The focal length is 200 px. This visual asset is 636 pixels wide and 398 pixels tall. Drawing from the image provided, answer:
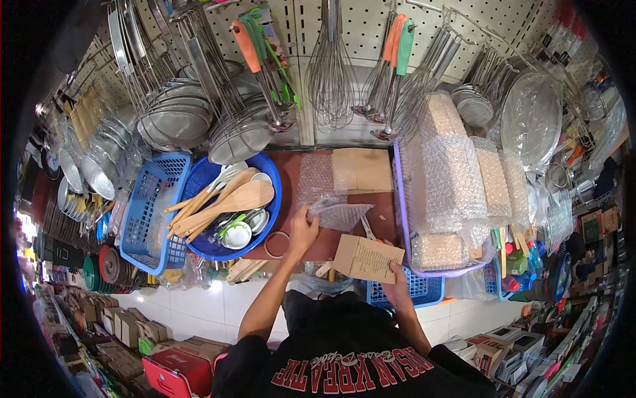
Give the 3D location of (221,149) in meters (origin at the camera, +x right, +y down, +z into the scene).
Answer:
(-0.219, -0.108, 0.379)

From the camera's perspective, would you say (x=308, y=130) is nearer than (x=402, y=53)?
No

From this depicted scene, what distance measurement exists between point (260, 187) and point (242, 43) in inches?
16.85

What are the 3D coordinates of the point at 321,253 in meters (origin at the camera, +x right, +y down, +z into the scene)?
(-0.015, 0.160, 0.606)

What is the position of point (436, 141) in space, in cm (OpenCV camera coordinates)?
(22.4, -11.9, 35.9)

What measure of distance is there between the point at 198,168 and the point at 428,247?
0.69m

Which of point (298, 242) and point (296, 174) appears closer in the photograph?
point (298, 242)

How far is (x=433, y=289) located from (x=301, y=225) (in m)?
0.81

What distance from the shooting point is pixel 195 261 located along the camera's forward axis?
883 mm

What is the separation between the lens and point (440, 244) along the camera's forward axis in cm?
45.1

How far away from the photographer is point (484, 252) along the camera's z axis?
1.535 ft

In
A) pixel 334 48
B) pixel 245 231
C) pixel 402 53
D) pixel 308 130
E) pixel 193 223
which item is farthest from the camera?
pixel 308 130

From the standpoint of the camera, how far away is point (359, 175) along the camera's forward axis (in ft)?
2.22

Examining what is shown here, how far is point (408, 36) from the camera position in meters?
0.20

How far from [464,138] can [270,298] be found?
53.2cm

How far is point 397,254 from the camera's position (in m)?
0.42

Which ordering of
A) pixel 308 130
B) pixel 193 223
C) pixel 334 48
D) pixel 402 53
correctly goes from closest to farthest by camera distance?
pixel 402 53
pixel 334 48
pixel 193 223
pixel 308 130

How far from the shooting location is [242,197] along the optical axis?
546 mm

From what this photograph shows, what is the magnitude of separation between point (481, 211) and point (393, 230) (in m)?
0.35

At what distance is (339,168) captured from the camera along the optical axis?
2.263ft

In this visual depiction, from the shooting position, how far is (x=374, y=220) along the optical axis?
0.65 metres

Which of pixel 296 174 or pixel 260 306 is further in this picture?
pixel 296 174

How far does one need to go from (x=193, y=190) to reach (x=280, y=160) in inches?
12.37
